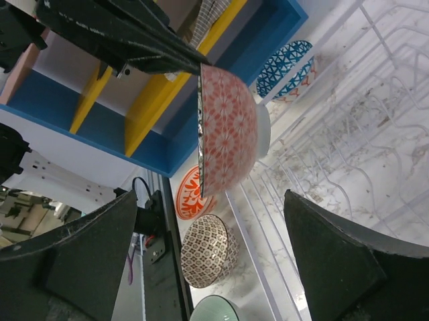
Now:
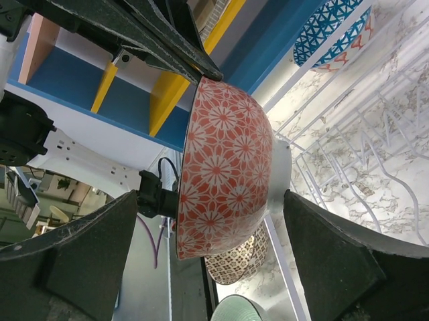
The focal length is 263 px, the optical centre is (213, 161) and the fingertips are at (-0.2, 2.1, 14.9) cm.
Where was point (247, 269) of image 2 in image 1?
[221, 271]
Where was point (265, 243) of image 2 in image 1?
[236, 248]
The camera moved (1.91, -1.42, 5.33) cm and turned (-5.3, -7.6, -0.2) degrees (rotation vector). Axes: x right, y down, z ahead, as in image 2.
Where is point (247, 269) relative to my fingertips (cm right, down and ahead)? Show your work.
Match in image 1: (221, 271)
Lens distortion: small
Corrected for the turn = (221, 271) rotated by (5.3, 7.6, 0.2) degrees = (255, 245)
Disparity in y = 245 - 269 = -24 px
Pixels from centre = 245 - 161 = 84 px
Depth = (focal length · move down - pixels from centre · move ahead) / disparity = (263 · (-1.42) - 84 · 5.33) / (-24) = (-373.46 - 447.72) / (-24) = -821.18 / (-24) = 34.2 cm
Right of the camera ≈ 4.4 cm
Down from the camera ≈ 14.2 cm
Offset = (right, down, depth) - fingertips = (4.4, 14.2, 34.2) - (-0.2, 2.1, 14.9) = (4.6, 12.1, 19.3) cm
Would the fingertips close on that exact spot? no
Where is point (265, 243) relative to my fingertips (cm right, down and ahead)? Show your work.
Match in image 1: (236, 248)
Lens distortion: small
Corrected for the turn = (236, 248) rotated by (5.3, 7.6, 0.2) degrees = (270, 223)
Disparity in y = 223 - 243 = -20 px
Pixels from centre = 223 - 161 = 62 px
Depth = (focal length · move down - pixels from centre · move ahead) / disparity = (263 · (-1.42) - 62 · 5.33) / (-20) = (-373.46 - 330.46) / (-20) = -703.92 / (-20) = 35.2 cm
Right of the camera = (x - centre x) · depth / focal length = (265 - 213) · 35.2 / 263 = 7.0 cm
Down from the camera = (y - centre y) · depth / focal length = (243 - 161) · 35.2 / 263 = 11.0 cm
Offset = (right, down, depth) - fingertips = (7.0, 11.0, 35.2) - (-0.2, 2.1, 14.9) = (7.2, 8.9, 20.3) cm
Would the fingertips close on that exact spot? no
